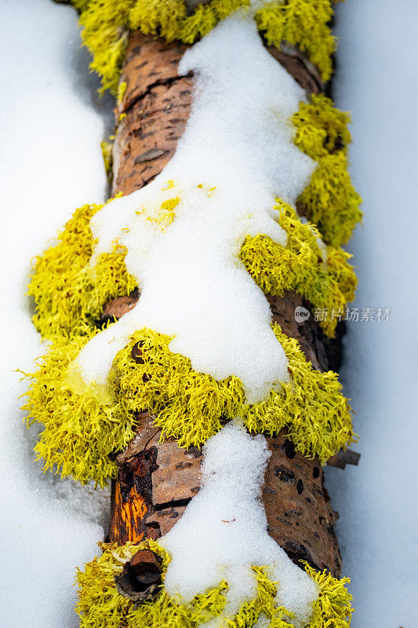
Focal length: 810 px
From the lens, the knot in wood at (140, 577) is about 48.9 cm away.
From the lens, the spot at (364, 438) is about 74.0 cm away.
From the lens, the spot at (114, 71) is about 81.6 cm away.
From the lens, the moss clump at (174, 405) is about 56.7 cm away.
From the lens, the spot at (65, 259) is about 68.4 cm away.
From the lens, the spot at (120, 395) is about 58.3 cm away.
